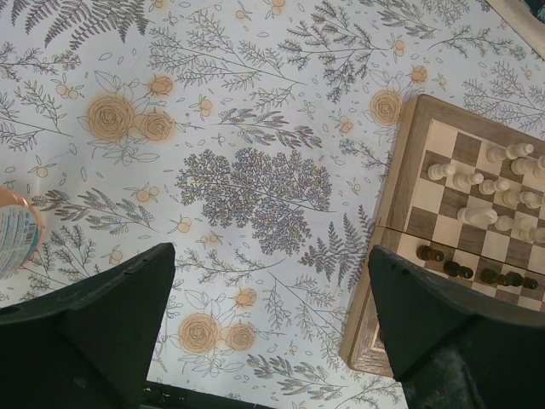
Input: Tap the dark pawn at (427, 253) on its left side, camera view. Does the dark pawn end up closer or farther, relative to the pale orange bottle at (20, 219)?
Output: farther
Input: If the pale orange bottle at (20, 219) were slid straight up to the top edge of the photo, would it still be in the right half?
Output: no
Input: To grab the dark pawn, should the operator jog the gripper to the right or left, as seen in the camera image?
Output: right
